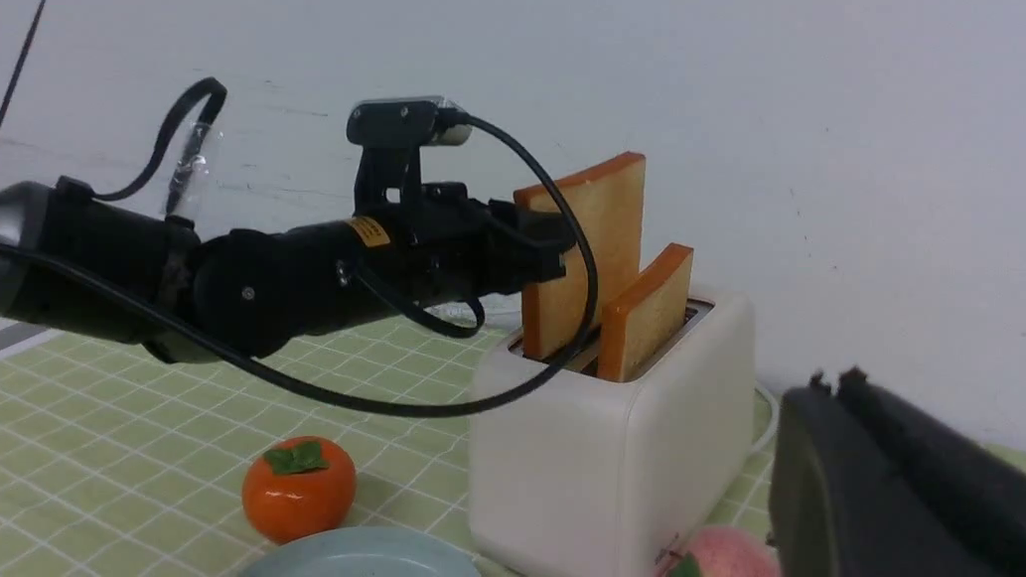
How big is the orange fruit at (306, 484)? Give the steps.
True span ~ 8.3 cm
Endpoints: (242, 504), (355, 470)
Apparent span = sqrt((355 - 242)**2 + (504 - 470)**2) = 118 px
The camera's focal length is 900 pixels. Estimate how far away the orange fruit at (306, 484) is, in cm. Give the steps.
Depth = focal length * true span / apparent span = 900 * 8.3 / 118 = 63.3 cm
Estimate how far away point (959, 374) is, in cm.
77.0
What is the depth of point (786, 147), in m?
0.79
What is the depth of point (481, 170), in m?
0.98
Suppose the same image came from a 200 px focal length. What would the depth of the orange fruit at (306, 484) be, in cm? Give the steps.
Depth = focal length * true span / apparent span = 200 * 8.3 / 118 = 14.1 cm
